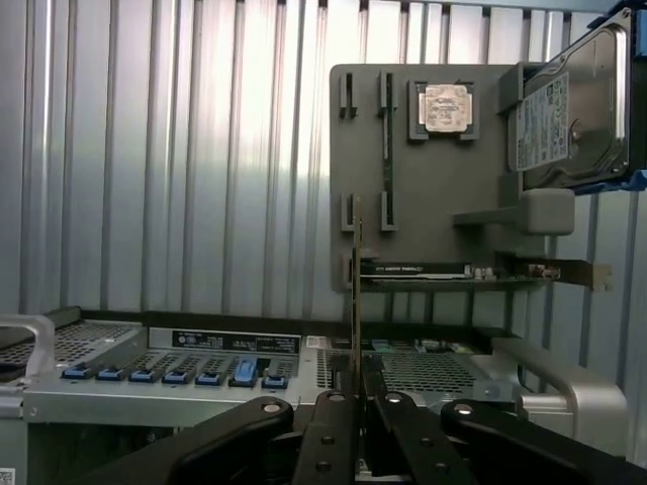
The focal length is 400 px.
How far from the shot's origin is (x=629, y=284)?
1.268ft

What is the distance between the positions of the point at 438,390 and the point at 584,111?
20.7 cm

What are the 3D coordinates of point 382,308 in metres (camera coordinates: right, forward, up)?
(0.058, 0.385, -0.059)

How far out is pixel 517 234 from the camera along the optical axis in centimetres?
37.6

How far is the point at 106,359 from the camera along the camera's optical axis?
0.294m

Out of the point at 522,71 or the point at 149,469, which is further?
the point at 522,71

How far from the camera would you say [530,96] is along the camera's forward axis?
324 mm

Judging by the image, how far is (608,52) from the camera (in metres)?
0.240

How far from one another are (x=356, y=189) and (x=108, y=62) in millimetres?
266

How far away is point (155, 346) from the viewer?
1.205 ft

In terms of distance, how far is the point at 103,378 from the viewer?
24.0 cm

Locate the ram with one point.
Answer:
(355, 292)

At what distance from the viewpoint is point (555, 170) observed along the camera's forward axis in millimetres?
294

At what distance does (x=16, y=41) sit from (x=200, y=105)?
7.36 inches

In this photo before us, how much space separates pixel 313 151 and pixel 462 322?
8.64 inches

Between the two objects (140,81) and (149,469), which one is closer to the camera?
(149,469)

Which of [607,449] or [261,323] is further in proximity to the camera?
[261,323]

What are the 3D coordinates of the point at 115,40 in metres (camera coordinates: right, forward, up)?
(-0.198, 0.376, 0.198)
